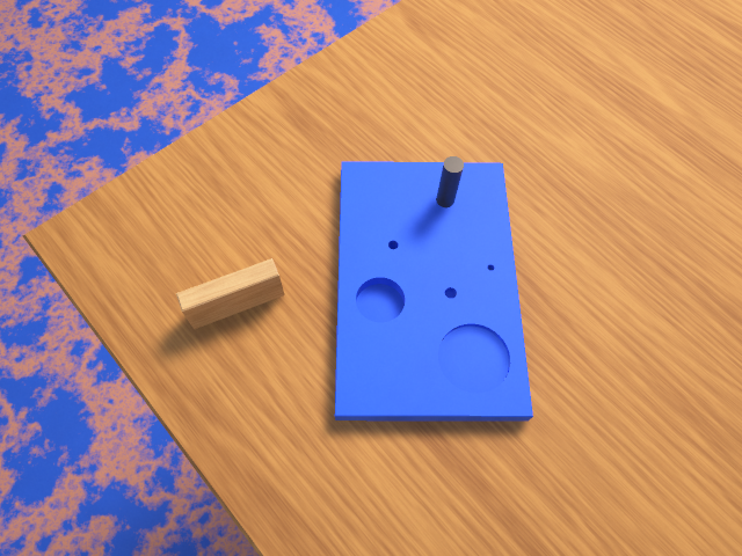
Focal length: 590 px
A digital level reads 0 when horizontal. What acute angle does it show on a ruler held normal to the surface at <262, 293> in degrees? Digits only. 0
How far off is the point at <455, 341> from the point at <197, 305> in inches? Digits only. 5.9
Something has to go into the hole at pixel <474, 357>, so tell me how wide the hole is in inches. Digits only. 1.6
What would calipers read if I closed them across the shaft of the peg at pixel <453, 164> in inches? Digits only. 0.5
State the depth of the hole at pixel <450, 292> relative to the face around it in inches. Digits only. 0.2
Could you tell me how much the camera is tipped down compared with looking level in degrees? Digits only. 64
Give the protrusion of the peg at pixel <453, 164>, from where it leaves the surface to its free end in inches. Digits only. 1.5
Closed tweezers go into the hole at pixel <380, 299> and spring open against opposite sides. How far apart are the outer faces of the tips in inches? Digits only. 1.2
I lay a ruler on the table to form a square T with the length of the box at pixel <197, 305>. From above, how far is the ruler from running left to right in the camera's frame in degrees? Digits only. 64
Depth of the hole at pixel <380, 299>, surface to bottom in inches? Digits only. 0.4
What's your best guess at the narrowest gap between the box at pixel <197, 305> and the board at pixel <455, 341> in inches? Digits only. 1.3
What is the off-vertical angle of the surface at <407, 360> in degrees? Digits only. 90
